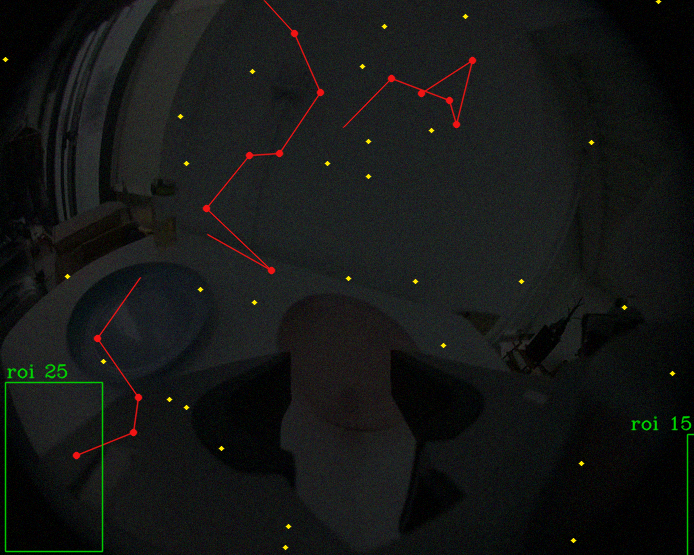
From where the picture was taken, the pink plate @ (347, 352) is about 27cm away.
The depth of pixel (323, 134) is 37cm.
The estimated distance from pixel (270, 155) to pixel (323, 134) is 16cm.
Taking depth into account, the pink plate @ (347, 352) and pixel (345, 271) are 36cm apart.
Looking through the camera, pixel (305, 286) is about 42cm away.
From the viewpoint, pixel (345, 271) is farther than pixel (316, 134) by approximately 23cm.
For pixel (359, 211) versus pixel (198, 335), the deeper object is pixel (359, 211).
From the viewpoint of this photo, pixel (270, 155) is 38cm away.
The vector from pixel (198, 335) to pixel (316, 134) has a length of 52cm.
